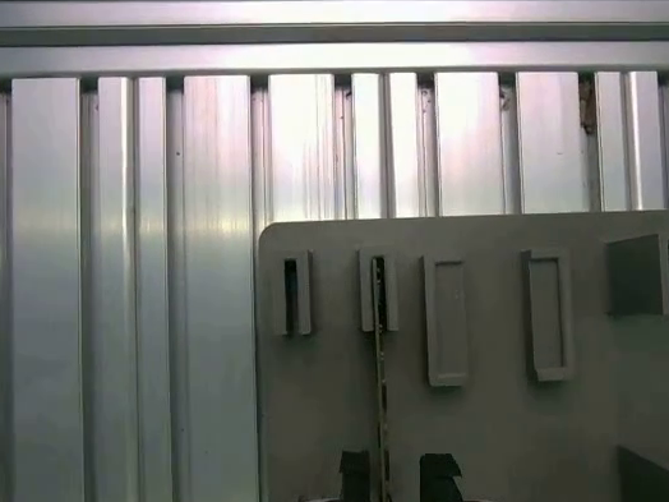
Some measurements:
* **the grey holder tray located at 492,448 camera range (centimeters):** 22.0
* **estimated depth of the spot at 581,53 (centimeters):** 24.3
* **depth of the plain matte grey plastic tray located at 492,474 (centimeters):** 21.9
